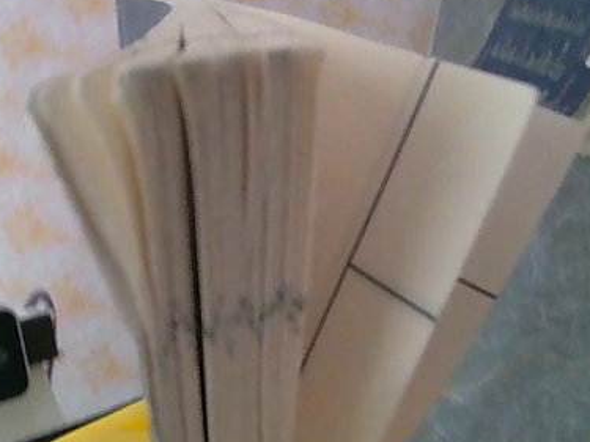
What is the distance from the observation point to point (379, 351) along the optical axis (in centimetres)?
6.1

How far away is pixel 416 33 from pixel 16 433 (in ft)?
2.29

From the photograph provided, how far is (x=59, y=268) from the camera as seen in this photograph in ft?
2.33

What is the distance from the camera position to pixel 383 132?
61 mm

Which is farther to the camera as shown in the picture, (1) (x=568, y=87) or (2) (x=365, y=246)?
(1) (x=568, y=87)

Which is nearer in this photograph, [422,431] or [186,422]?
[186,422]

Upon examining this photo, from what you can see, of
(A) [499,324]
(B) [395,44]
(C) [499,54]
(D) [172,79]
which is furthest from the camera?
(B) [395,44]

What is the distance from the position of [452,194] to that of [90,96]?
34mm

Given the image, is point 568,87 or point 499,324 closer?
point 568,87

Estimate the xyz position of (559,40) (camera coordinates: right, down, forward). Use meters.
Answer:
(0.188, -0.129, 0.452)

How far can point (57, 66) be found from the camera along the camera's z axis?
2.304 feet

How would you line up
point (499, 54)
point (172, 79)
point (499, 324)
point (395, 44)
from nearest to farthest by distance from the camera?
point (172, 79) < point (499, 324) < point (499, 54) < point (395, 44)

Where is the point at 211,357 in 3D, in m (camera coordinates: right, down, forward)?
(-0.007, 0.012, 0.053)

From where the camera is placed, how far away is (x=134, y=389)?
0.73 m

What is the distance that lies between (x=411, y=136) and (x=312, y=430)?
3.0cm

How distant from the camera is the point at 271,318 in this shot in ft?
0.18

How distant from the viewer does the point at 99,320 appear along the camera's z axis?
0.72 metres

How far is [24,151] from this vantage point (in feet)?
2.28

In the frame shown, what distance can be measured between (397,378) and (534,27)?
1.609 feet

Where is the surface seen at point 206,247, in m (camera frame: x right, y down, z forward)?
(-0.007, 0.002, 0.050)

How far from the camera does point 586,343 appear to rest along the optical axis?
390mm

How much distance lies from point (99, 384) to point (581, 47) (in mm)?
606

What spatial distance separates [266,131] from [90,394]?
0.75 m
